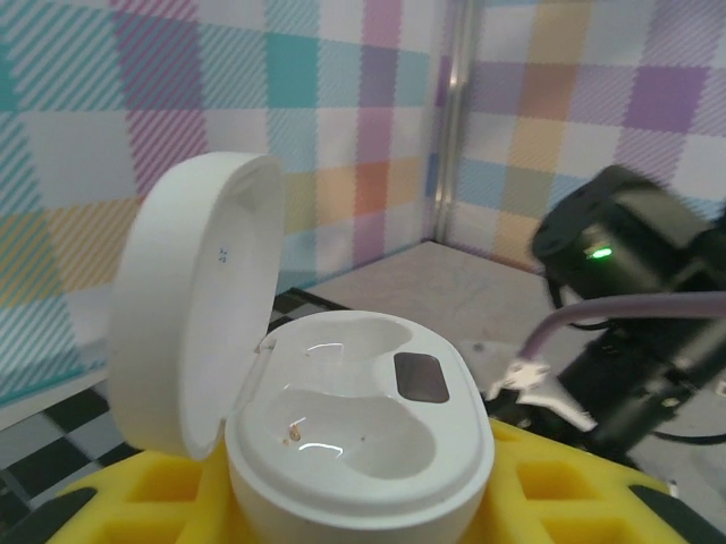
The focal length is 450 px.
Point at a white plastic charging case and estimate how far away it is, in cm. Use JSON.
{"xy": [348, 414], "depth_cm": 6.7}
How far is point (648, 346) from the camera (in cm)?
24.1
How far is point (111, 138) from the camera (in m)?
0.443
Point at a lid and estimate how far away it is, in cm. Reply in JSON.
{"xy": [172, 359], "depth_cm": 4.9}
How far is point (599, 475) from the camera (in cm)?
6.3
